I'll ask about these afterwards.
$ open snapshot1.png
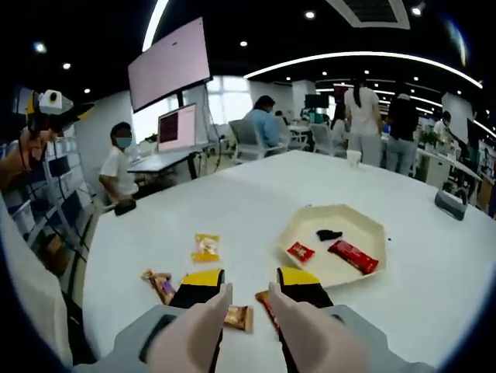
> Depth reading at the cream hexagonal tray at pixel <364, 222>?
Around 28.1 cm.
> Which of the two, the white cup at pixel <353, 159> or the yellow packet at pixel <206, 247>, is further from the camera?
The white cup.
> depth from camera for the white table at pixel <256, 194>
Around 50.5 cm.
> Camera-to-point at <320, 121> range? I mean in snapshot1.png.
Around 327.7 cm.
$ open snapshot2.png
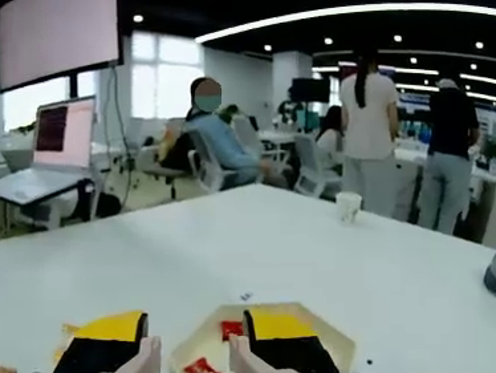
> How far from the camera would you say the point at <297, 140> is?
Around 226.8 cm.
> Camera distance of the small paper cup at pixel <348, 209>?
Around 74.9 cm.
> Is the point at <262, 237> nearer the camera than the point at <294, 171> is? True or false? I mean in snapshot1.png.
True.
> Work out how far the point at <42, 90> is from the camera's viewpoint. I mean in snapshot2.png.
Around 334.9 cm.
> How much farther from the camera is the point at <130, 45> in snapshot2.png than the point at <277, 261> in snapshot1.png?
404.4 cm.
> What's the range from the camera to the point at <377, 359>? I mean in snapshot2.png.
Around 30.0 cm.
